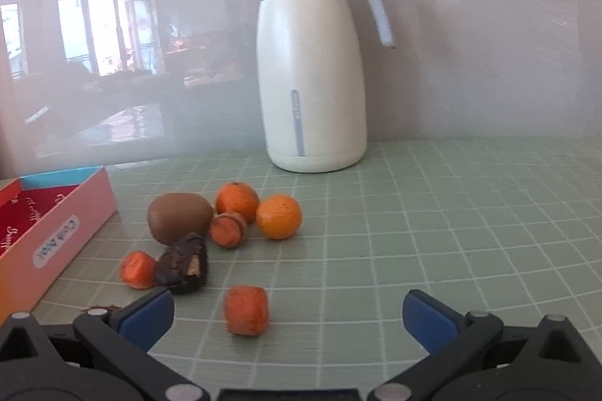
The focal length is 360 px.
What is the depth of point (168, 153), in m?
0.591
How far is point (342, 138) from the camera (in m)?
0.407
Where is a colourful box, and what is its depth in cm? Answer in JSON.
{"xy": [30, 243], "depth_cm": 24.8}
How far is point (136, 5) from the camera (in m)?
0.474
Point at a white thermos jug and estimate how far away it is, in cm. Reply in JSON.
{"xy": [307, 45], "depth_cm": 36.0}
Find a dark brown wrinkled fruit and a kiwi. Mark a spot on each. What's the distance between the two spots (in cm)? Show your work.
Dark brown wrinkled fruit: pixel (183, 266), depth ≈ 24.7 cm
Kiwi: pixel (175, 214), depth ≈ 29.9 cm
Offset in the image plane ≈ 4.3 cm
Depth offset = 29.9 − 24.7 = 5.2 cm
Straight-line distance = √(offset in the image plane² + depth offset²) = √(4.3² + 5.2²) = 6.7 cm
